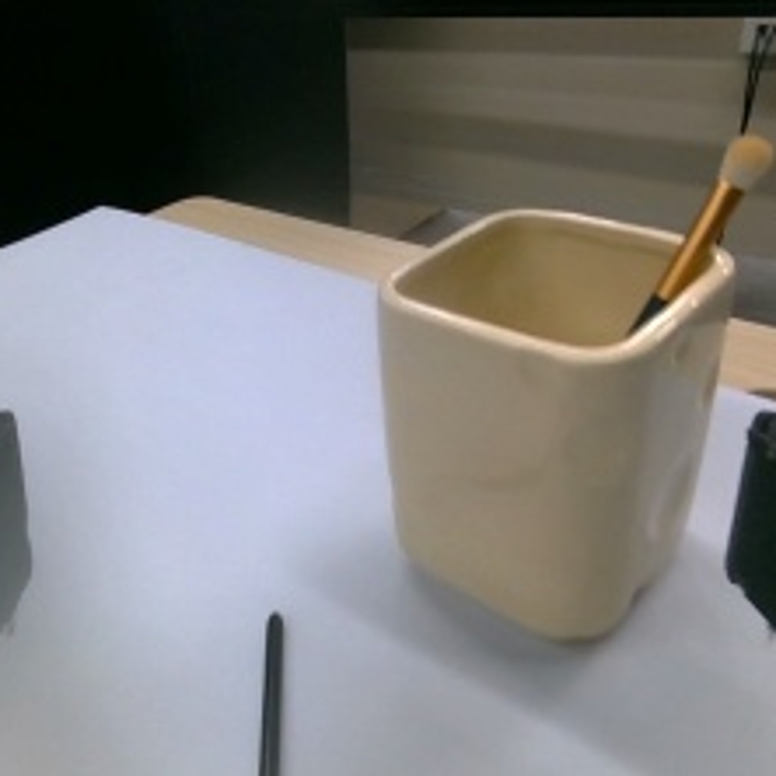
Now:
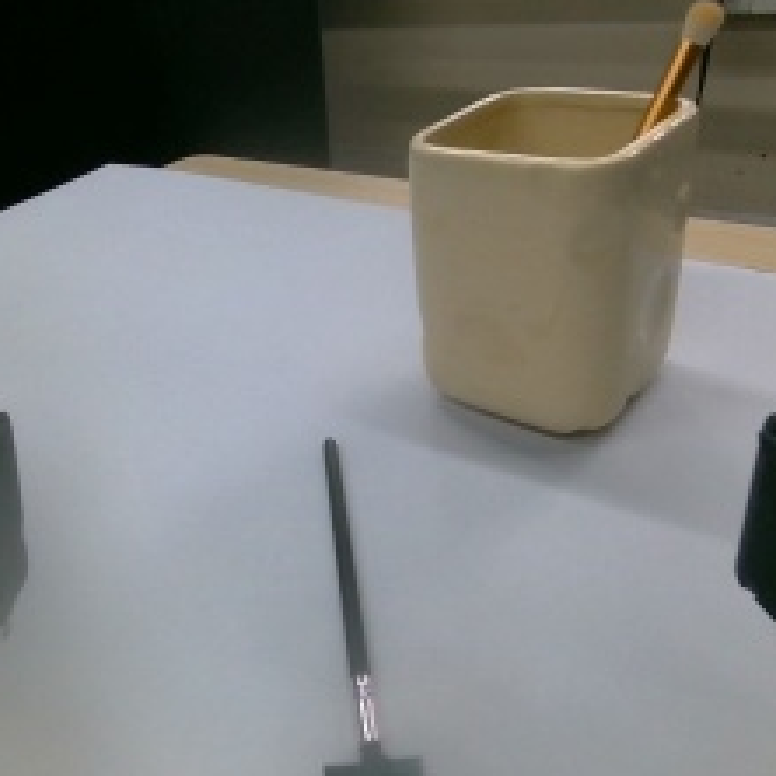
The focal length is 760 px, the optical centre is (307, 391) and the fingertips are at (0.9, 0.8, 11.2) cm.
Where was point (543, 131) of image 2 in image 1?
[546, 268]
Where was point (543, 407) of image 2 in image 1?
[530, 605]
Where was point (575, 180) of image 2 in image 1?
[571, 373]
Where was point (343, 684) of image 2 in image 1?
out of view
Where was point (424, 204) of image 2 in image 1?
[393, 367]
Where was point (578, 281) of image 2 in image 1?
[574, 482]
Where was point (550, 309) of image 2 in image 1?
[538, 510]
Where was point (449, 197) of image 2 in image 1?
[421, 365]
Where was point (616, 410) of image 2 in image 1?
[619, 612]
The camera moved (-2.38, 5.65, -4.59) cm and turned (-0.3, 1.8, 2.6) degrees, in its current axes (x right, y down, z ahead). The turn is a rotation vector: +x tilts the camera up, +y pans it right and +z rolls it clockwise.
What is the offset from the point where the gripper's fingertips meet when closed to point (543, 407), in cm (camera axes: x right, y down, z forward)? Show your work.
Same point in image 1: (530, 605)
Lens distortion: small
Corrected for the turn = (530, 605) rotated by (0.3, -1.8, -2.6) degrees = (513, 589)
Parallax in y = 589 - 407 = 182 px
Pixels from centre = 589 - 391 = 198 px
Depth = (focal length * move down - pixels from centre * move ahead) / parallax = (760 * 5.65 - 198 * (-4.59)) / 182 = (4294 - (-908.82)) / 182 = 5202.82 / 182 = 28.6 cm
Right of the camera = (x - centre x) * depth / focal length = (543 - 307) * 28.6 / 760 = 8.9 cm
Down from the camera = (y - centre y) * depth / focal length = (407 - 391) * 28.6 / 760 = 0.6 cm
Offset = (right, down, depth) - fingertips = (8.9, 0.6, 28.6) - (0.9, 0.8, 11.2) = (8.0, -0.2, 17.4) cm
Between the fingers? no
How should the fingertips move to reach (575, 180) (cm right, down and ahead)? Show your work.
Same point in image 1: (571, 373)
Lens distortion: small
Corrected for the turn = (571, 373) rotated by (0.3, -1.8, -2.6) degrees = (543, 358)
Parallax in y = 358 - 180 = 178 px
Pixels from centre = 358 - 391 = -33 px
Depth = (focal length * move down - pixels from centre * move ahead) / parallax = (760 * 5.65 - (-33) * (-4.59)) / 178 = (4294 - 151.47) / 178 = 4142.53 / 178 = 23.3 cm
Right of the camera = (x - centre x) * depth / focal length = (575 - 307) * 23.3 / 760 = 8.2 cm
Down from the camera = (y - centre y) * depth / focal length = (180 - 391) * 23.3 / 760 = -6.5 cm
Offset = (right, down, depth) - fingertips = (8.2, -6.5, 23.3) - (0.9, 0.8, 11.2) = (7.3, -7.3, 12.1) cm
Between the fingers? no
